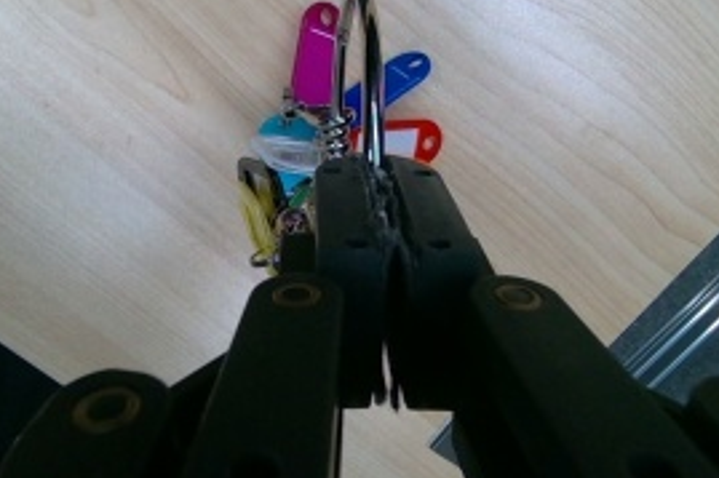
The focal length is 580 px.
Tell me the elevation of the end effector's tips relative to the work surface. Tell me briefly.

The tips are 0.138 m up.

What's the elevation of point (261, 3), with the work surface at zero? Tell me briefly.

Its height is 0.000 m.

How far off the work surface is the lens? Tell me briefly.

It's 0.245 m up.

